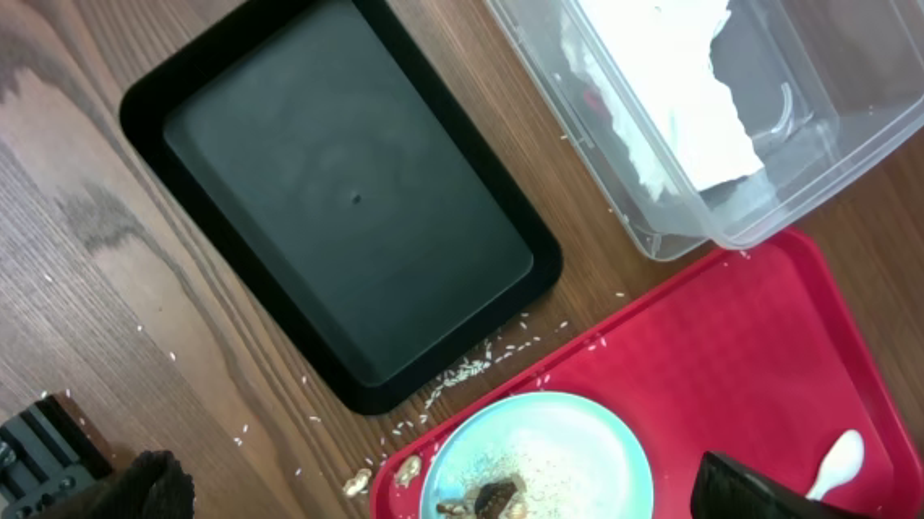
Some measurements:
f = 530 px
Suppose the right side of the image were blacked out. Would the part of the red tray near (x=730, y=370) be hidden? yes
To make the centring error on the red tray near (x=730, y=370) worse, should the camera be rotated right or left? left
